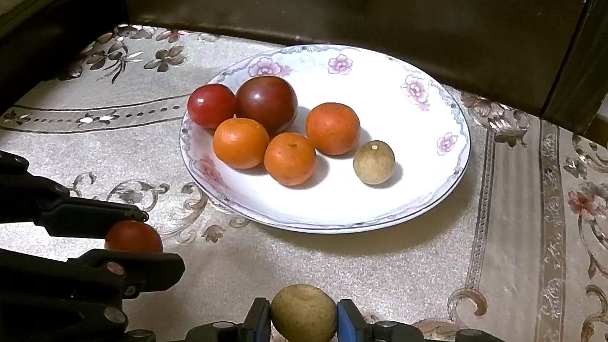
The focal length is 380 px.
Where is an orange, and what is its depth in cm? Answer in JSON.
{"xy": [290, 157], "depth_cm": 21.7}
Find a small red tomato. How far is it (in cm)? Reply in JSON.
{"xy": [212, 103], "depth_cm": 22.2}
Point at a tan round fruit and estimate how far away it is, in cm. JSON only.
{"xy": [304, 314], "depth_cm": 13.3}
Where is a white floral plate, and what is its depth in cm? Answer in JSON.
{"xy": [401, 106], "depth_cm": 26.9}
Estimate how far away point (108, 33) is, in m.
0.375
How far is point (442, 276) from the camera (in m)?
0.200
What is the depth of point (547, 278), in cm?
19.5
